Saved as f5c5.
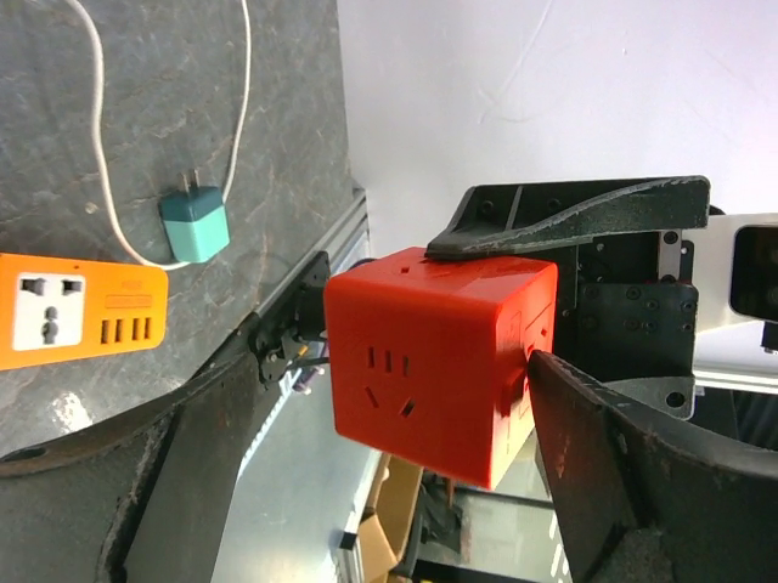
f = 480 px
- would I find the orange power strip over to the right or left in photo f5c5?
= left
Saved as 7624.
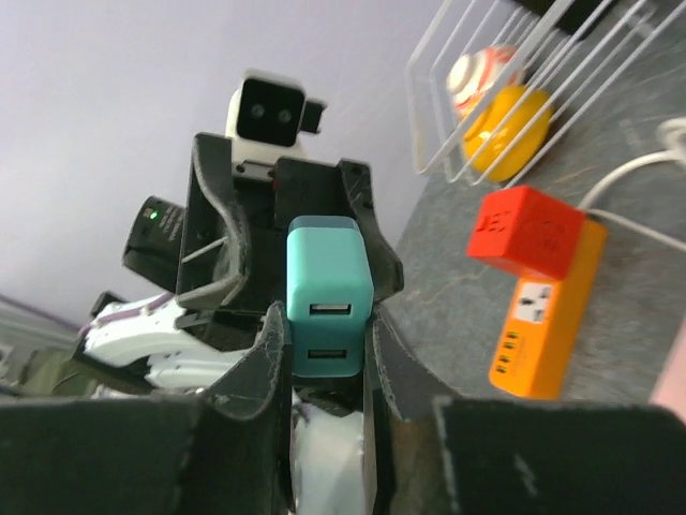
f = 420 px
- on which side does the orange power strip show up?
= right
